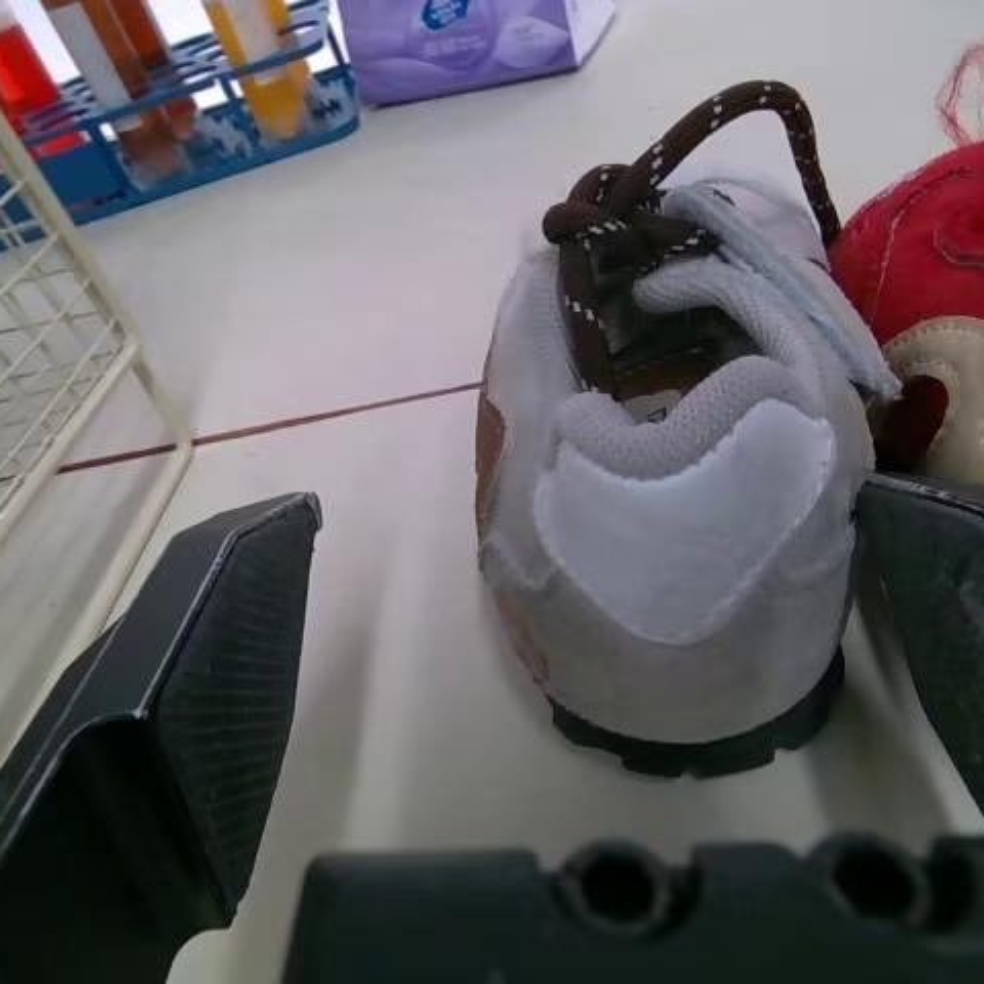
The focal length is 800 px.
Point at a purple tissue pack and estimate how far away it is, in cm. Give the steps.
Pixel: (415, 50)
Edge pixels: (349, 52), (591, 52)
Size in pixels = 591 - 349 = 242 px
Physical size ≈ 11.4 cm
Depth = focal length * physical size / size in pixels = 800 * 11.4 / 242 = 37.7 cm
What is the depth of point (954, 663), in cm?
7.9
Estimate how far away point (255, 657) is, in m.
0.079
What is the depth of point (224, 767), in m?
0.071
